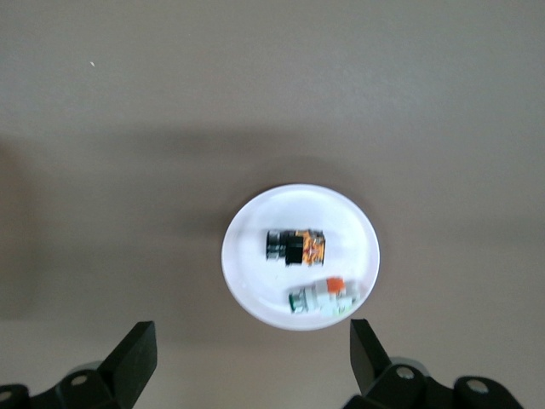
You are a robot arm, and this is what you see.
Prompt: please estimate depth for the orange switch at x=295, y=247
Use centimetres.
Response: 36.9 cm

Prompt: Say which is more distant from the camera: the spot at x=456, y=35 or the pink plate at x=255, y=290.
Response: the pink plate at x=255, y=290

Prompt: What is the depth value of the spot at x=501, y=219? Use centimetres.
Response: 37.6 cm

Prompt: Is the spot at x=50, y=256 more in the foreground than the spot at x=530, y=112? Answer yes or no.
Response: no

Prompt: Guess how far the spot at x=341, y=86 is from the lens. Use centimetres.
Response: 35.0 cm

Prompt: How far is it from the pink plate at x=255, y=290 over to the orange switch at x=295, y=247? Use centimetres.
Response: 8.9 cm

